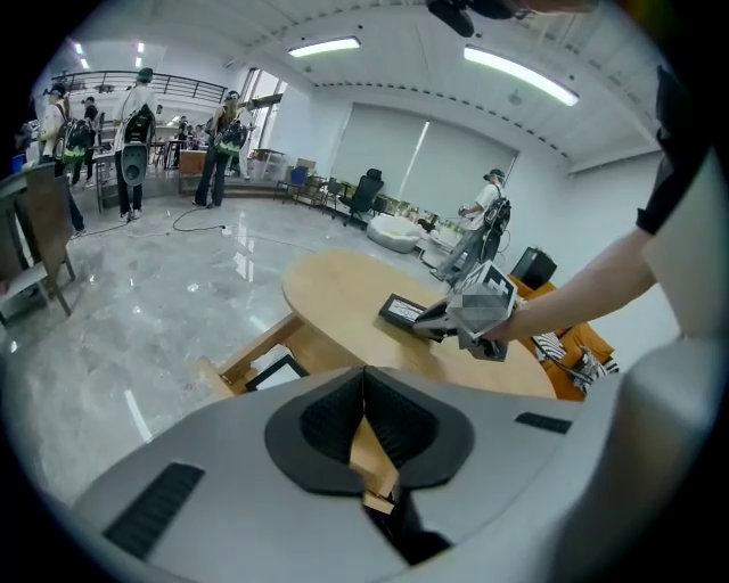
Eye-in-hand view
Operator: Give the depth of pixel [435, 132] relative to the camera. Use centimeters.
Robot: About 238.7 cm
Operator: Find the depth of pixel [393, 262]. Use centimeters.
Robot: About 217.6 cm
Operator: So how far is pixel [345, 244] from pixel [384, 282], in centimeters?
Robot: About 167.2 cm
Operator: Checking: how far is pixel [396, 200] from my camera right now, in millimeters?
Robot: About 3166 mm
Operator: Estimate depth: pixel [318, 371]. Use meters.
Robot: About 0.349 m
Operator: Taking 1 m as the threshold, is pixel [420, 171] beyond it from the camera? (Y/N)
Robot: Y
